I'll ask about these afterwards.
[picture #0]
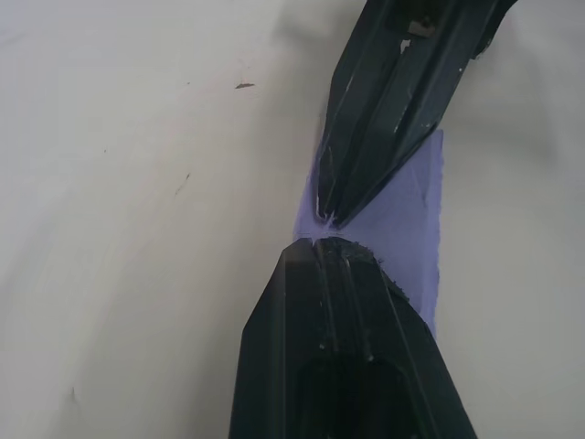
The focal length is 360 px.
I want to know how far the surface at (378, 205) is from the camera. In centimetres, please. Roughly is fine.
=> About 11 cm
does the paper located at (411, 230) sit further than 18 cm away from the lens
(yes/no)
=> No
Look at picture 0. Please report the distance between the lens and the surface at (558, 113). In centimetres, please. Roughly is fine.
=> About 13 cm
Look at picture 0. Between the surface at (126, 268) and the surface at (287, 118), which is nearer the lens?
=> The surface at (126, 268)
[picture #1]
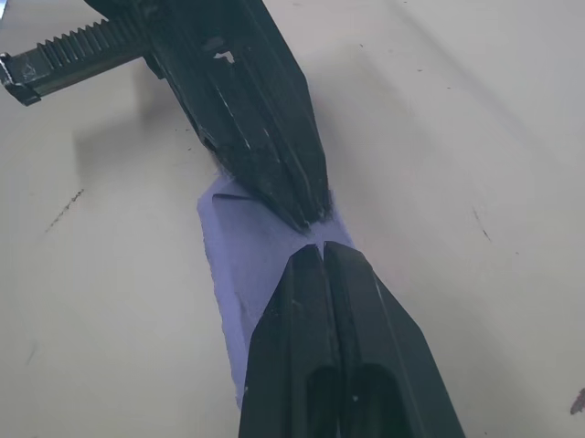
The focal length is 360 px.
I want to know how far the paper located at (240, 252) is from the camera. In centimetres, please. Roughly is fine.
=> About 11 cm
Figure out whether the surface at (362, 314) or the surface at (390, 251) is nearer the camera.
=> The surface at (362, 314)
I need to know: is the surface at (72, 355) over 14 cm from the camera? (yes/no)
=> No
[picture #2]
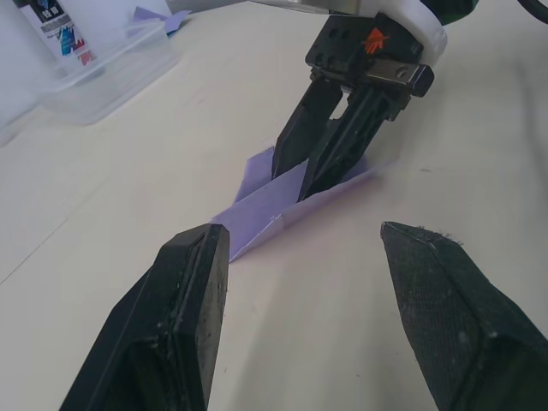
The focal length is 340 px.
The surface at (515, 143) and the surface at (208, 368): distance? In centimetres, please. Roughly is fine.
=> About 23 cm
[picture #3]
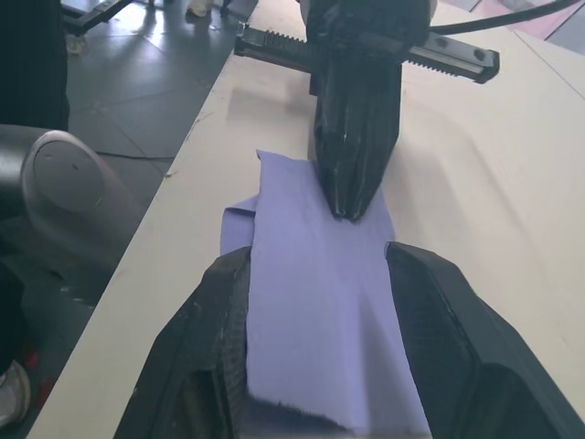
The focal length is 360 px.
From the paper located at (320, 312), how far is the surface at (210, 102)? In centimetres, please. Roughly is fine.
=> About 12 cm
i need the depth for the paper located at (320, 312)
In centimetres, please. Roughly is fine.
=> About 11 cm
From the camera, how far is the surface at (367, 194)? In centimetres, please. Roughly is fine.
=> About 15 cm
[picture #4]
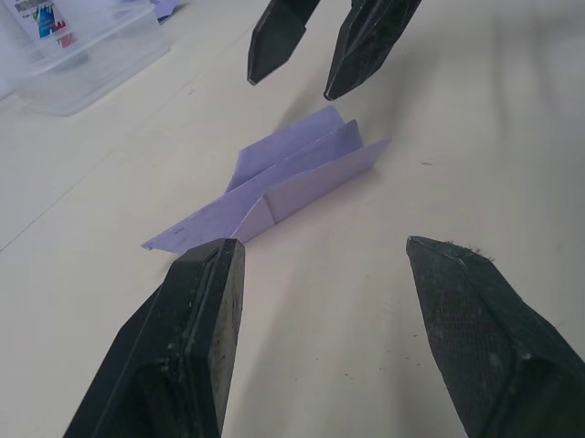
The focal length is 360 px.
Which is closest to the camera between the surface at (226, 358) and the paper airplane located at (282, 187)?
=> The surface at (226, 358)
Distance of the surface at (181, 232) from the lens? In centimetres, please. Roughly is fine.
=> About 20 cm
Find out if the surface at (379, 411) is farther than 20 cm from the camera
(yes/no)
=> No
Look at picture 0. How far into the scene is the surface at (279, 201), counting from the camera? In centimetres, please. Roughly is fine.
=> About 12 cm
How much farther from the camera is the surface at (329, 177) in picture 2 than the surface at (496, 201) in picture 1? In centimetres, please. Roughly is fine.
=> 8 cm
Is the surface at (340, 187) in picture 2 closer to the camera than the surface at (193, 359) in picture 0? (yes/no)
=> No
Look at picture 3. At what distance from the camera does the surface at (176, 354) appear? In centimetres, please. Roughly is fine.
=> About 6 cm
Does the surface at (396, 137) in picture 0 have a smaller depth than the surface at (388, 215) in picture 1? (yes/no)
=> Yes
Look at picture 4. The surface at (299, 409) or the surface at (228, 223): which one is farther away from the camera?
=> The surface at (228, 223)
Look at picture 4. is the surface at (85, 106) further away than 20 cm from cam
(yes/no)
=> Yes
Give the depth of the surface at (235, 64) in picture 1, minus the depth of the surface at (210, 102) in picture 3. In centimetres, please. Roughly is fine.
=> -9 cm
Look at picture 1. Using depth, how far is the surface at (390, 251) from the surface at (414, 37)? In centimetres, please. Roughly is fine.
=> About 11 cm
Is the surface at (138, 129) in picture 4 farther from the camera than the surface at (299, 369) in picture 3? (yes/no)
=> Yes
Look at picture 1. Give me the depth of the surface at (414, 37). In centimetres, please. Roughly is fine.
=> About 16 cm
